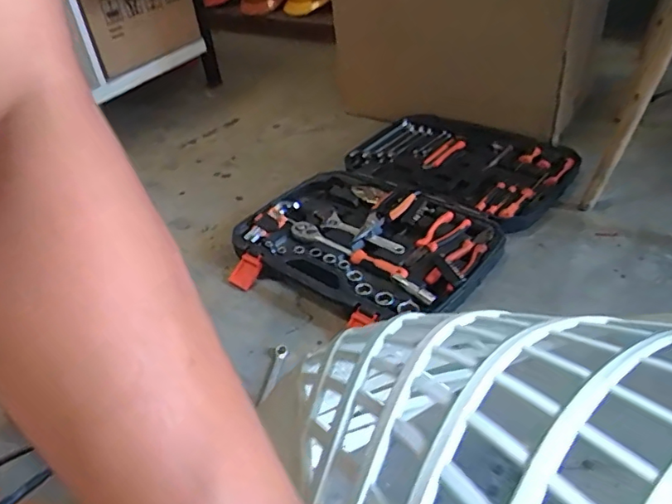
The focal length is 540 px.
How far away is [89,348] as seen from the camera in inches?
6.14

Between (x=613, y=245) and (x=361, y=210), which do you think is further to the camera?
(x=361, y=210)

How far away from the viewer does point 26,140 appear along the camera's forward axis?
0.171 metres

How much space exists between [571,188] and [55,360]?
41.09 inches

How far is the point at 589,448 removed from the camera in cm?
25.2

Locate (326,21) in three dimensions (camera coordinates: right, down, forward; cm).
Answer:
(-3.0, -75.0, 177.6)

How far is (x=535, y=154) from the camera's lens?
108.3cm

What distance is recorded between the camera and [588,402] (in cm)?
27.8

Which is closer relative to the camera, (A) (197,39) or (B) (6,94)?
(B) (6,94)

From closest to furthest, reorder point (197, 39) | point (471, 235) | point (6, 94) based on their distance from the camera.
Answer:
point (6, 94) → point (471, 235) → point (197, 39)

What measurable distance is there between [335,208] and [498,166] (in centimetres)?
38.1

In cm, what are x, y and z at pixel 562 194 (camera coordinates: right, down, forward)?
(42.8, -10.9, 103.0)

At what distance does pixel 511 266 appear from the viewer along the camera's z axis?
0.908 m

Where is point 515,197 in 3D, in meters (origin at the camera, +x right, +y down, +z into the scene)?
(0.328, -0.099, 0.991)

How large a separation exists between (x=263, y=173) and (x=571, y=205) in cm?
68.7

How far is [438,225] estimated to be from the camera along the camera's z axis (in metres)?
0.955

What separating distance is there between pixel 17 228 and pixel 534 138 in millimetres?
1204

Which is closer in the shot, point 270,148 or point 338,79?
point 270,148

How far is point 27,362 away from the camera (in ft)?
0.509

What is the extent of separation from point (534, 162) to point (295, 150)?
1.847ft

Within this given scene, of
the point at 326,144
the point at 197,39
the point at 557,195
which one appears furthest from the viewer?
the point at 197,39

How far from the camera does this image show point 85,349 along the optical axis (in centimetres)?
15.6

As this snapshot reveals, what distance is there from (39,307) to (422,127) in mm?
1178
